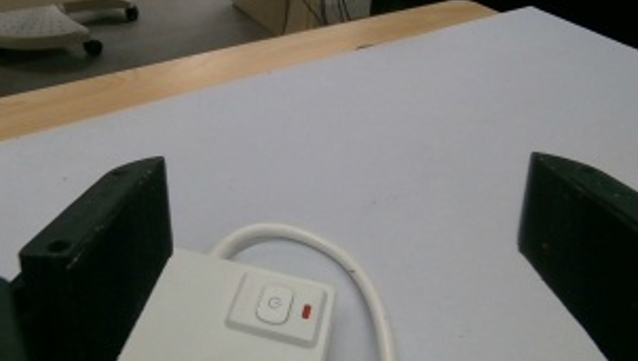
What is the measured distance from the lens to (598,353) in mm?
227

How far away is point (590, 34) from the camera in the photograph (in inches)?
21.27

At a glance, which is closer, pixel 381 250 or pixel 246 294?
pixel 246 294

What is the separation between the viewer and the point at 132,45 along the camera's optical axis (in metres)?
1.647

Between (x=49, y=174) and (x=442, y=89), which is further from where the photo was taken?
(x=442, y=89)

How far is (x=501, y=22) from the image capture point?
0.543 metres

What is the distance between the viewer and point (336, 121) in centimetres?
35.3

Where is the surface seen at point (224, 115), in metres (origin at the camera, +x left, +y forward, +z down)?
(0.072, 0.345, -0.050)

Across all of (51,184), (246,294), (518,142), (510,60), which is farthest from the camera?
(510,60)

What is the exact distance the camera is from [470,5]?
2.051 ft

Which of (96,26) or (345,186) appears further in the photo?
(96,26)

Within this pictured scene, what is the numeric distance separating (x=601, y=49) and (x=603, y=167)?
0.237 m

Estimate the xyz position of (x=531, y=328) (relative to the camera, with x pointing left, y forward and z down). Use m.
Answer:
(-0.104, 0.234, 0.072)

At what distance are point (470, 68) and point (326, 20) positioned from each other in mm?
1390

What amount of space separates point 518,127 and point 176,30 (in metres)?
1.673

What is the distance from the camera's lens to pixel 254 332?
18.9 cm

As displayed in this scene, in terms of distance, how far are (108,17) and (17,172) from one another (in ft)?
5.841

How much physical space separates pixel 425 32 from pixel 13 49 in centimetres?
159.4

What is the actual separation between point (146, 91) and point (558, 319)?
0.342 meters

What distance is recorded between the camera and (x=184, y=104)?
1.152ft

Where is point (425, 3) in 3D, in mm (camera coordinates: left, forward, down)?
(-330, 1408, -552)

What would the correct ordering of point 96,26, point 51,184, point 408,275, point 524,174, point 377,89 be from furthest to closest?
point 96,26
point 377,89
point 524,174
point 51,184
point 408,275

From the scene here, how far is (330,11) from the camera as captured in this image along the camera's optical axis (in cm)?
176.5
